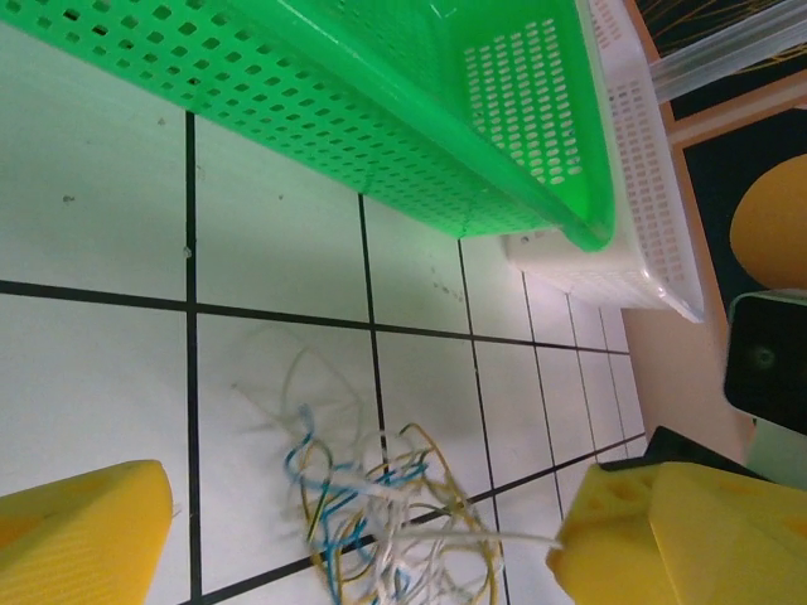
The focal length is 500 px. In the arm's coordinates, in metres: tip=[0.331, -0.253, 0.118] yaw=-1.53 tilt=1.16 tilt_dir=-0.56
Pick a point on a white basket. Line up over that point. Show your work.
White basket: pixel (646, 270)
Where the gripper would land: (136, 496)
Offset right in the picture: about 0.244 m
Offset up in the picture: about 0.140 m
Picture right, in the arm's axes = (cos(yaw), sin(yaw)) = (cos(-1.53), sin(-1.53)) = (0.041, -0.999)
Picture up, in the arm's axes = (-sin(yaw), cos(yaw)) = (0.999, 0.041)
Move = offset right * picture right + offset up * picture up = 0.244 * (0.041, -0.999) + 0.140 * (0.999, 0.041) = (0.150, -0.238) m
Target = tip + move = (0.331, -0.253) + (0.150, -0.238) = (0.481, -0.491) m
Length of the move = sqrt(0.150^2 + (-0.238)^2) = 0.281 m
Lined up to begin with (within 0.02 m)? 0.281 >= 0.02, so no
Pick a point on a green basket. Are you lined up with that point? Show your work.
Green basket: pixel (452, 110)
Where the gripper would land: (136, 496)
Offset right in the picture: about 0.030 m
Offset up in the picture: about 0.117 m
Picture right, in the arm's axes = (cos(yaw), sin(yaw)) = (cos(-1.53), sin(-1.53)) = (0.041, -0.999)
Picture up, in the arm's axes = (-sin(yaw), cos(yaw)) = (0.999, 0.041)
Move = offset right * picture right + offset up * picture up = 0.030 * (0.041, -0.999) + 0.117 * (0.999, 0.041) = (0.118, -0.025) m
Target = tip + move = (0.331, -0.253) + (0.118, -0.025) = (0.449, -0.278) m
Length of the move = sqrt(0.118^2 + (-0.025)^2) = 0.121 m
Lined up (within 0.02 m)? 0.121 >= 0.02, so no
